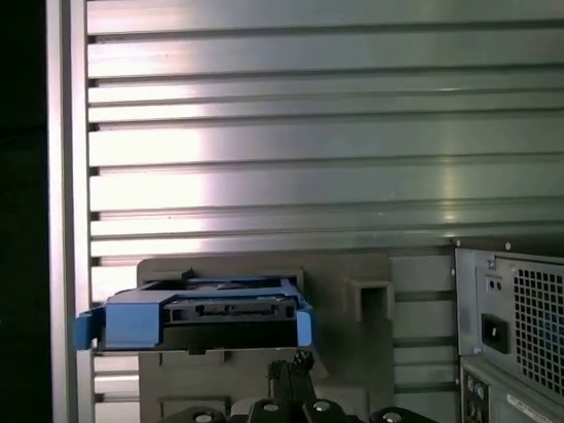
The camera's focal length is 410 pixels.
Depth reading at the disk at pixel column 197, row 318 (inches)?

7.8

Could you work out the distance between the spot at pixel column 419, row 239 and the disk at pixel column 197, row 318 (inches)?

9.1

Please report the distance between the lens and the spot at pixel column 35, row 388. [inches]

43.5

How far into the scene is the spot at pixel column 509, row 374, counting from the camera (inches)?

11.7

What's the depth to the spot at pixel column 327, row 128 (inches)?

14.2

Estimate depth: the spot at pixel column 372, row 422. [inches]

4.3

